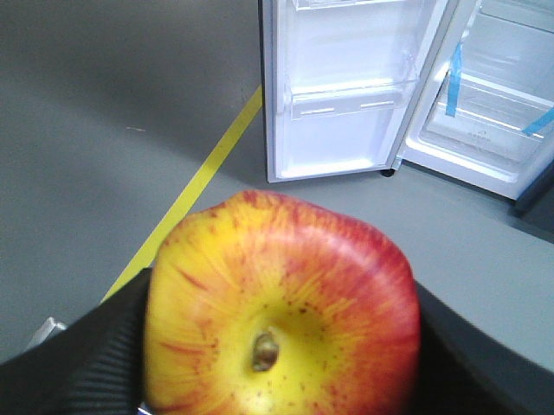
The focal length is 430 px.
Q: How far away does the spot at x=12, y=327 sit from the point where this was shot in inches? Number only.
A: 44.3
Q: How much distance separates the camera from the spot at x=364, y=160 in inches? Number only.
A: 50.1
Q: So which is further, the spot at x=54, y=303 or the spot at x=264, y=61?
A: spot at x=54, y=303
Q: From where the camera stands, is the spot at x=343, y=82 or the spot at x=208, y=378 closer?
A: spot at x=208, y=378
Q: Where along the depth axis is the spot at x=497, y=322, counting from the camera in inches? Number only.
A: 44.4
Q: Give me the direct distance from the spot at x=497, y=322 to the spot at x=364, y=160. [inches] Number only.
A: 22.0
